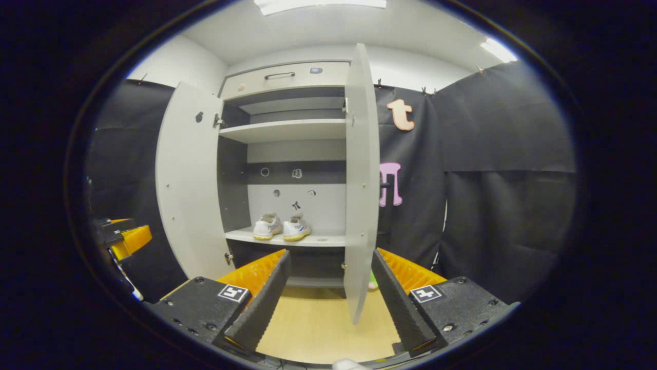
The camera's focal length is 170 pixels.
what is distance of pixel x=315, y=256 to the camera

~74.1 cm

Hey, which is nearer the camera, pixel x=325, y=269 or pixel x=439, y=86?

pixel x=325, y=269

How far away does pixel x=321, y=190 sit from the point where this was shot?

~75.4 cm

I want to know how far pixel x=425, y=159 is from the camera.

~96.9 cm

Quick one: depth of pixel x=235, y=146?

~62.2 cm

